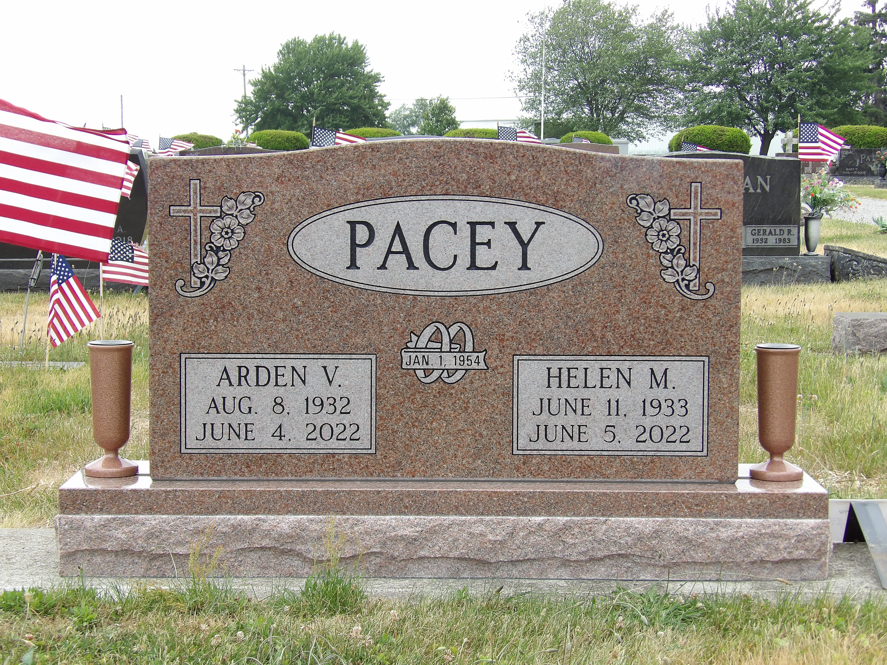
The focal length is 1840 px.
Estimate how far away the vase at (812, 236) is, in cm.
1071.0
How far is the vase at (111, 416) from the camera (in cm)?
347.8
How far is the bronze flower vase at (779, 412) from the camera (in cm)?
344.1
